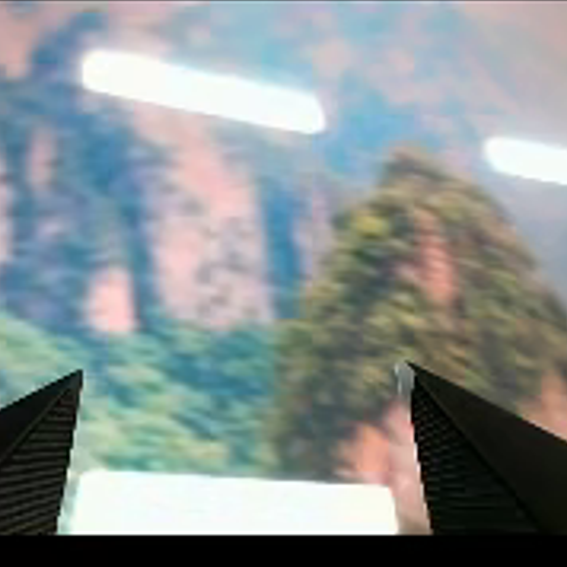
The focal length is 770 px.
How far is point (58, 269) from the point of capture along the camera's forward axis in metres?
0.47

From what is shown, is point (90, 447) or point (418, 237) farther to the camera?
point (418, 237)

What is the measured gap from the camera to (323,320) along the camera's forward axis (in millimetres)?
532

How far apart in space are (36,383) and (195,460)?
0.10 metres

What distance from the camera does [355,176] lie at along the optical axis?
61.7cm

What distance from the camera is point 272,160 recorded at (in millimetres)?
590

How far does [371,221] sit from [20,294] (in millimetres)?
274

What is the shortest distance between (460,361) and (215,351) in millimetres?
191

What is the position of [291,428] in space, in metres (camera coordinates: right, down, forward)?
(0.005, 0.091, 0.482)

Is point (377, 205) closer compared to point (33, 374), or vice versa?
point (33, 374)

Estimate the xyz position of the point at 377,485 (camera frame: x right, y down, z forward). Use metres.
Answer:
(0.059, 0.128, 0.487)

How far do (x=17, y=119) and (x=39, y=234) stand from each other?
0.10m

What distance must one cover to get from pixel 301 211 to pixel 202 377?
0.543 ft

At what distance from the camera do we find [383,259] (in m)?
0.59

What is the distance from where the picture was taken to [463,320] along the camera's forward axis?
593 millimetres

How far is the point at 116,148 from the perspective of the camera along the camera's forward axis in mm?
538

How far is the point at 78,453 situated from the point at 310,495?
0.14 m

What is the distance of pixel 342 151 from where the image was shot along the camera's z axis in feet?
2.05

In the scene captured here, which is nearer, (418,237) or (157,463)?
(157,463)

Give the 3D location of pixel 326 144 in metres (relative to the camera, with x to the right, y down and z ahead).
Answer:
(0.035, -0.112, 0.622)

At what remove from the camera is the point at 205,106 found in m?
0.59
